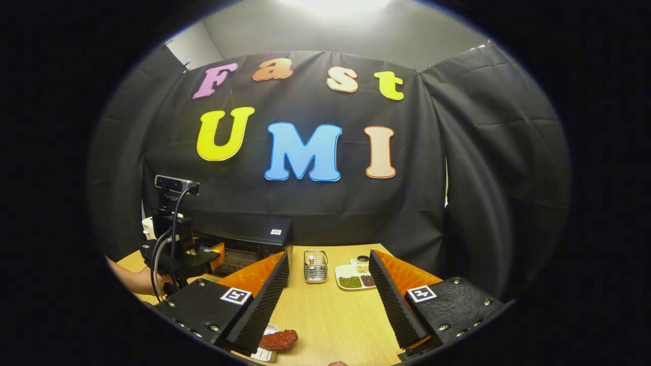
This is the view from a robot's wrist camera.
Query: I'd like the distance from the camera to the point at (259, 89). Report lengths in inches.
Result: I'd estimate 26.2 inches.
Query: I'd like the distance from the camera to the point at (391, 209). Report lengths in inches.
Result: I'd estimate 30.3 inches.
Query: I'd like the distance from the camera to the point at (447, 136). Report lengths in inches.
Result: I'd estimate 27.6 inches.
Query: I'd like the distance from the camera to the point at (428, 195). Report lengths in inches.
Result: I'd estimate 29.9 inches.
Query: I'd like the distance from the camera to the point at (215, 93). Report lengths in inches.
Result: I'd estimate 24.4 inches.
